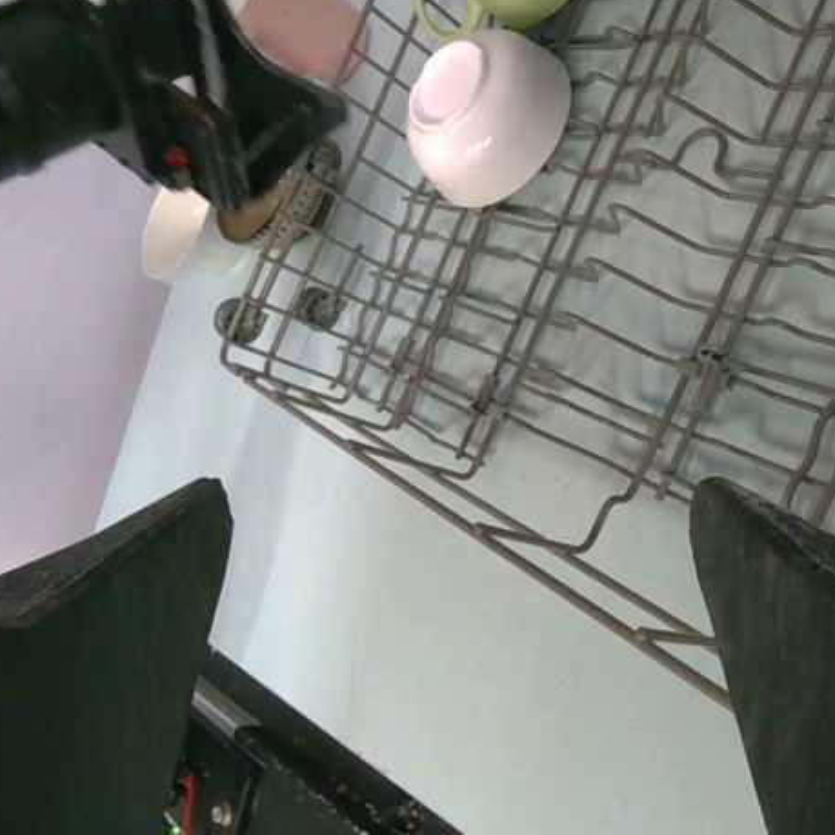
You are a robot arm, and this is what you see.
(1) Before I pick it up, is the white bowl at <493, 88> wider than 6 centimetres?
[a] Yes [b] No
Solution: a
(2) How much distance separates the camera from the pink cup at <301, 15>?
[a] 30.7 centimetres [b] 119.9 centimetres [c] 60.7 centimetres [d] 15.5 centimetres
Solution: c
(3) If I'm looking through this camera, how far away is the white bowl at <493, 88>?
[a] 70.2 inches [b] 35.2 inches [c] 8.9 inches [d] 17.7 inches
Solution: d
